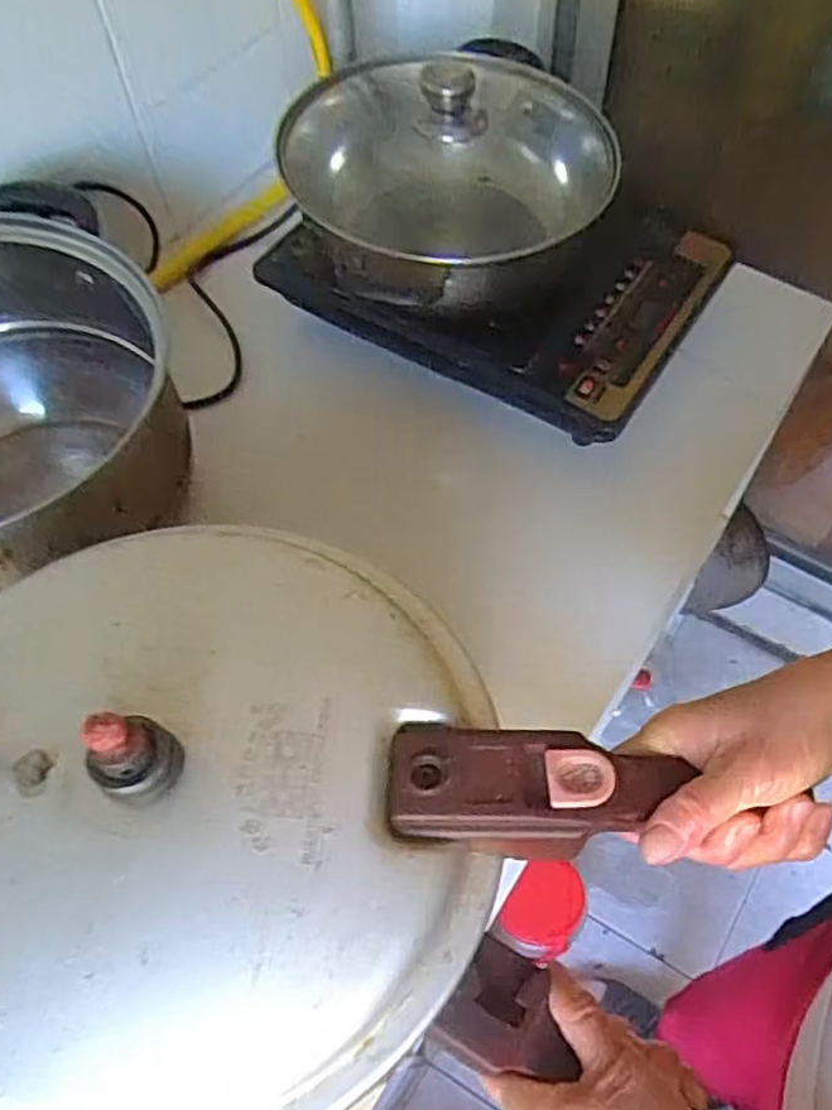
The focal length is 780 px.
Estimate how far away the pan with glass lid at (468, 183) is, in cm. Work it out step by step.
Edges: (277, 170), (621, 170)
Actual span ≈ 28.6 cm
Span in pixels = 621 - 277 = 344 px
Distance from the camera = focal length * actual span / span in pixels = 780 * 28.6 / 344 = 64.8 cm
